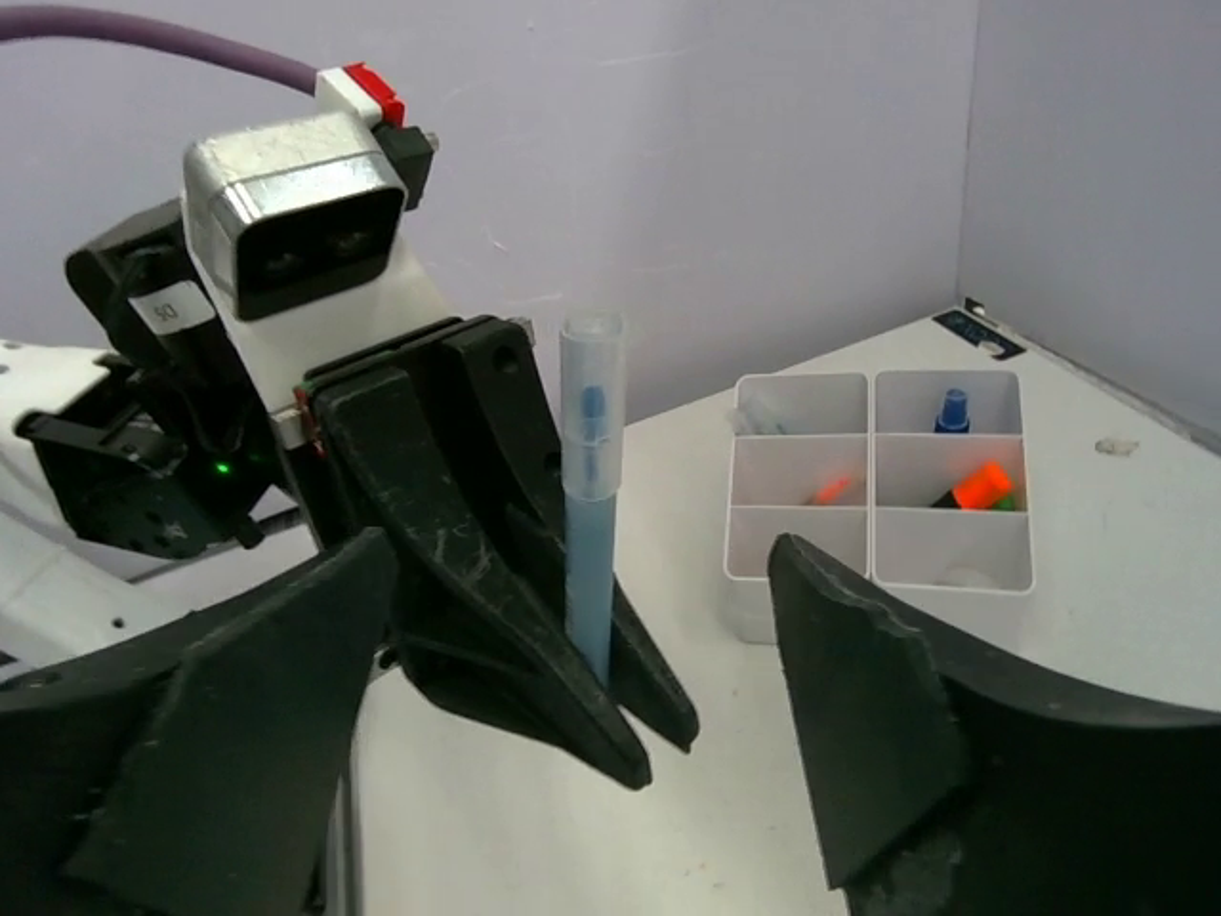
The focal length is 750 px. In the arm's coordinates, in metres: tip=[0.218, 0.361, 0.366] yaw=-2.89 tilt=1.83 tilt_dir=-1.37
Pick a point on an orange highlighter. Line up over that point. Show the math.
Orange highlighter: pixel (989, 485)
Spot straight below the gripper: (631, 726)
Gap right in the picture ≈ 0.208 m
Gap up in the picture ≈ 0.277 m
Picture right, in the arm's axes = (cos(yaw), sin(yaw)) = (cos(-2.89), sin(-2.89)) = (-0.969, -0.249)
Picture up, in the arm's axes = (-sin(yaw), cos(yaw)) = (0.249, -0.969)
Move = gap right × picture right + gap up × picture up = 0.208 × (-0.969, -0.249) + 0.277 × (0.249, -0.969) = (-0.133, -0.320) m
Target = tip + move = (0.218, 0.361) + (-0.133, -0.320) = (0.085, 0.041) m
Distance to move = √((-0.133)² + (-0.320)²) = 0.347 m
Already lined up (within 0.02 m)? 0.347 ≥ 0.02, so no
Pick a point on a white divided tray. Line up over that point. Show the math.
White divided tray: pixel (849, 437)
Spot straight below the gripper: (631, 726)
Gap right in the picture ≈ 0.129 m
Gap up in the picture ≈ 0.322 m
Picture right, in the arm's axes = (cos(yaw), sin(yaw)) = (cos(-2.89), sin(-2.89)) = (-0.969, -0.249)
Picture up, in the arm's axes = (-sin(yaw), cos(yaw)) = (0.249, -0.969)
Move = gap right × picture right + gap up × picture up = 0.129 × (-0.969, -0.249) + 0.322 × (0.249, -0.969) = (-0.045, -0.344) m
Target = tip + move = (0.218, 0.361) + (-0.045, -0.344) = (0.173, 0.017) m
Distance to move = √((-0.045)² + (-0.344)²) = 0.347 m
Already lined up (within 0.02 m)? 0.347 ≥ 0.02, so no
